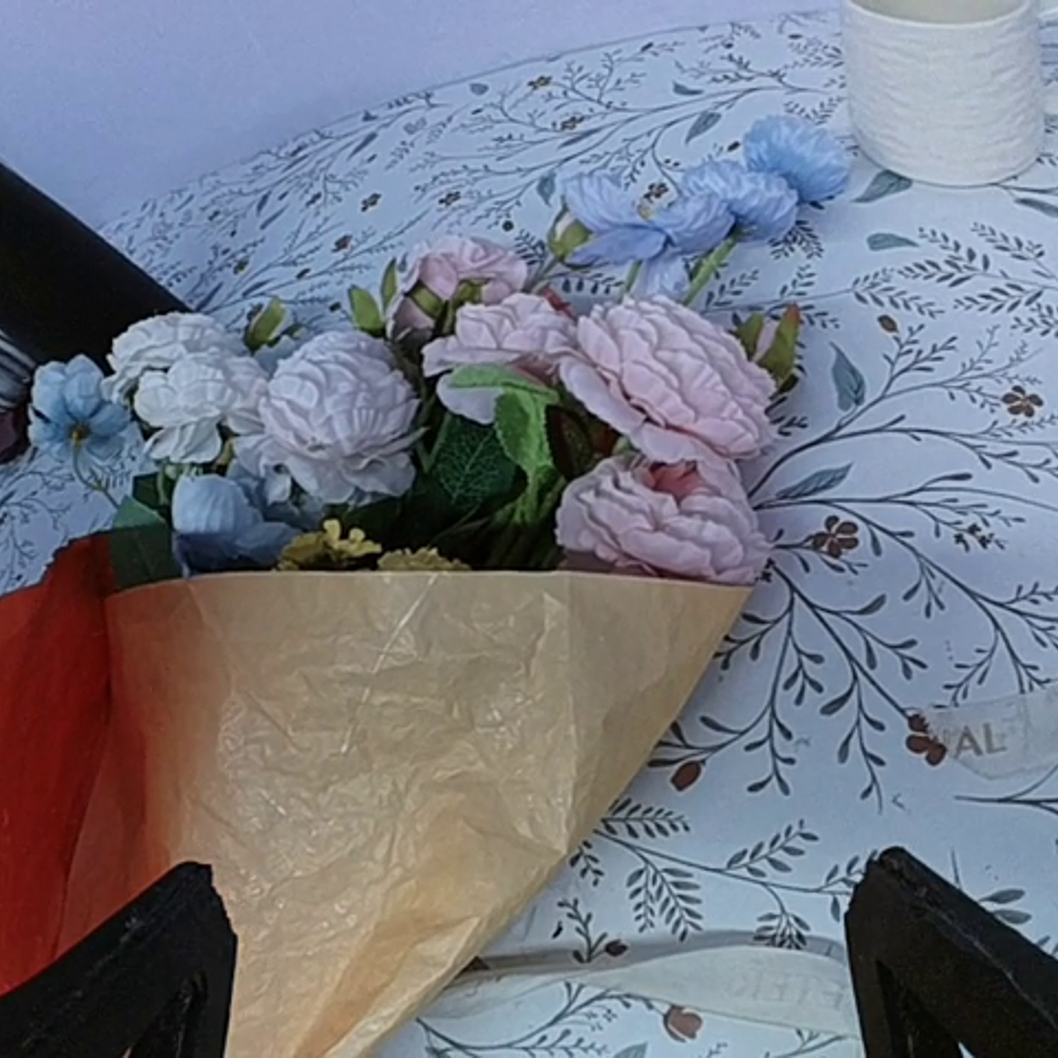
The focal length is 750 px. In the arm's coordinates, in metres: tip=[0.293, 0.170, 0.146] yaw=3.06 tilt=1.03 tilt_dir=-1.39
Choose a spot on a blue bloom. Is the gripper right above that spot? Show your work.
Blue bloom: pixel (783, 144)
Where the gripper would land: (722, 904)
Offset right in the picture ≈ 0.081 m
Offset up in the picture ≈ 0.282 m
Picture right, in the arm's axes = (cos(yaw), sin(yaw)) = (cos(3.06), sin(3.06)) = (-0.997, 0.082)
Picture up, in the arm's axes = (-sin(yaw), cos(yaw)) = (-0.082, -0.997)
Move = offset right × picture right + offset up × picture up = 0.081 × (-0.997, 0.082) + 0.282 × (-0.082, -0.997) = (-0.104, -0.275) m
Target = tip + move = (0.293, 0.170) + (-0.104, -0.275) = (0.189, -0.105) m
Distance to move = √((-0.104)² + (-0.275)²) = 0.294 m
Lined up (within 0.02 m)? 0.294 ≥ 0.02, so no
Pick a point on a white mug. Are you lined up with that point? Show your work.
White mug: pixel (951, 98)
Where the gripper would land: (722, 904)
Offset right in the picture ≈ 0.158 m
Offset up in the picture ≈ 0.271 m
Picture right, in the arm's axes = (cos(yaw), sin(yaw)) = (cos(3.06), sin(3.06)) = (-0.997, 0.082)
Picture up, in the arm's axes = (-sin(yaw), cos(yaw)) = (-0.082, -0.997)
Move = offset right × picture right + offset up × picture up = 0.158 × (-0.997, 0.082) + 0.271 × (-0.082, -0.997) = (-0.180, -0.257) m
Target = tip + move = (0.293, 0.170) + (-0.180, -0.257) = (0.113, -0.087) m
Distance to move = √((-0.180)² + (-0.257)²) = 0.314 m
Lined up (within 0.02 m)? 0.314 ≥ 0.02, so no
